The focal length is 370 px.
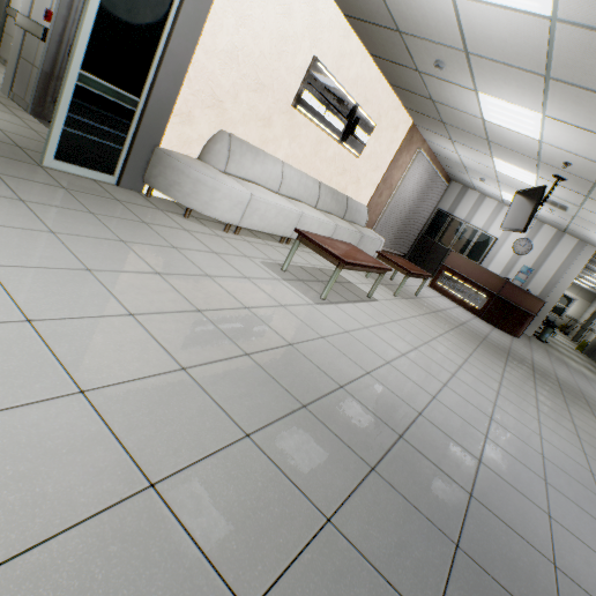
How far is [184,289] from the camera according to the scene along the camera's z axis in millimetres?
2792

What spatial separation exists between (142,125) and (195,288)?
2.37 metres

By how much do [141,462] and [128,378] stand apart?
46 centimetres

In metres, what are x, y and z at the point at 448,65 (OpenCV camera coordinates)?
(2.08, -3.19, 4.90)

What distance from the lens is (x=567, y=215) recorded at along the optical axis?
8.87 metres

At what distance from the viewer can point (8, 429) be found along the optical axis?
50.2 inches

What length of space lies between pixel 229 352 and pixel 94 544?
1.27m

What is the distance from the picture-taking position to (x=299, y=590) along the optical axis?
121 centimetres

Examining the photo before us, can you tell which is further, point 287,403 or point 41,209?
point 41,209

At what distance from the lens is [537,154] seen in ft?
20.3

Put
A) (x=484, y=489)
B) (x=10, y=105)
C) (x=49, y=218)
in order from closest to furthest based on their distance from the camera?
(x=484, y=489) → (x=49, y=218) → (x=10, y=105)

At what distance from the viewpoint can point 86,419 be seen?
56.4 inches

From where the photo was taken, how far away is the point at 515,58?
3.90 m

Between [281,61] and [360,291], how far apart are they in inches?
132

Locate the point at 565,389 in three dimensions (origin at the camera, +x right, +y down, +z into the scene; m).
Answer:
(4.87, 1.67, 6.42)

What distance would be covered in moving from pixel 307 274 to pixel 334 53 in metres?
3.49

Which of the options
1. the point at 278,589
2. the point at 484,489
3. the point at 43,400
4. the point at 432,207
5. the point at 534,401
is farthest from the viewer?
the point at 432,207

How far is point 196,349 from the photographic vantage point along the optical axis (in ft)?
7.13

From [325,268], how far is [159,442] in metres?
4.52

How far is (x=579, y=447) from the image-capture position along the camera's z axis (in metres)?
3.86

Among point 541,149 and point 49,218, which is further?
point 541,149

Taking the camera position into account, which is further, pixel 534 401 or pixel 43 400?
pixel 534 401

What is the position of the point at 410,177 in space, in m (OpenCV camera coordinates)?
(3.08, -3.28, 9.79)
